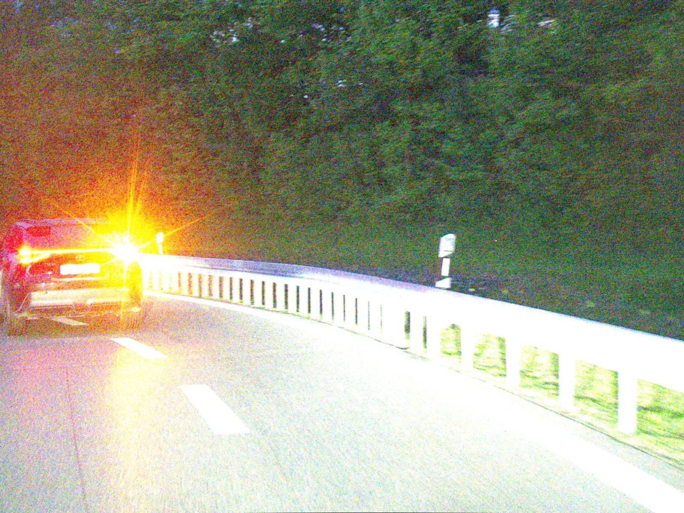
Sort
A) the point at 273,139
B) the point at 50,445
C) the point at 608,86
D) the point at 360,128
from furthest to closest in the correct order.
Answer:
the point at 273,139 > the point at 360,128 > the point at 608,86 > the point at 50,445

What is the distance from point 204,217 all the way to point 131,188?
13.6 feet

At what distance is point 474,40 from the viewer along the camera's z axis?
89.2 ft

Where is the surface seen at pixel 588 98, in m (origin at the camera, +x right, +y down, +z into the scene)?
(3.62, -2.31, 21.49)

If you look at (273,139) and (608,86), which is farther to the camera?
(273,139)

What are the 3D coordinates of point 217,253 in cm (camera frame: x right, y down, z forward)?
(-274, -7, 3221)

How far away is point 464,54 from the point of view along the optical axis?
27.3m

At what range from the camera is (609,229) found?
66.9 feet

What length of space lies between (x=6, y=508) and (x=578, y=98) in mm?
14946

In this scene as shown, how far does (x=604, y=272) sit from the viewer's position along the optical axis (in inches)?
708

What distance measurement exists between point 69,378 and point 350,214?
16.5 meters

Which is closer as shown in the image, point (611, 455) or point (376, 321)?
point (611, 455)

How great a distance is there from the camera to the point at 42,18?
4837cm

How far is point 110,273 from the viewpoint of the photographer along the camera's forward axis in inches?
758

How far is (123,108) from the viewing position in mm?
41132

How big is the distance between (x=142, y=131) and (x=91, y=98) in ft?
13.3

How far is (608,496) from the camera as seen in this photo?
26.6 ft

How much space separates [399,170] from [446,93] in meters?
3.38

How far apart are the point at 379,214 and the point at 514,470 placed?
817 inches

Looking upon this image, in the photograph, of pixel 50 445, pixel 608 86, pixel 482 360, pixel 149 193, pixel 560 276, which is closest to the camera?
pixel 50 445

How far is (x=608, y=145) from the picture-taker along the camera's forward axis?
20833 mm

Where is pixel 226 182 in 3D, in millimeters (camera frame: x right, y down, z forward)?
(-2910, -1837, 36844)
